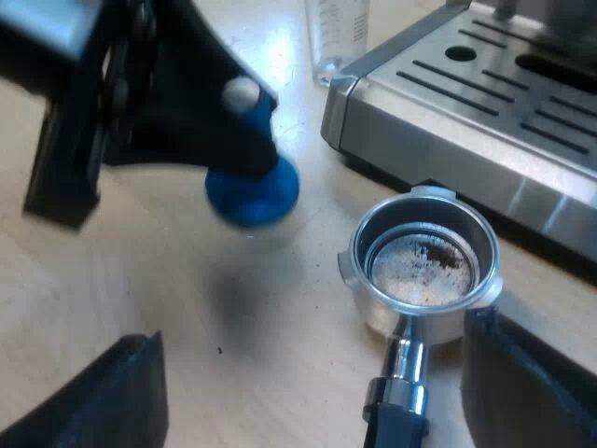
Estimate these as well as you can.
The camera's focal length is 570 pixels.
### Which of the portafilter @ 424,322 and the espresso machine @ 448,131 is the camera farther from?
espresso machine

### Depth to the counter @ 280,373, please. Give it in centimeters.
27.1

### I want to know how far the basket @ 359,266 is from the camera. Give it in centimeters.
23.1

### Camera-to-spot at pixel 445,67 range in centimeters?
33.5

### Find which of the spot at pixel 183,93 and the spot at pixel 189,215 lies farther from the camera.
spot at pixel 189,215

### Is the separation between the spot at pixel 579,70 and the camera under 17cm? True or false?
false

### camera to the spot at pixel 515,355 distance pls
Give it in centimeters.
9.2

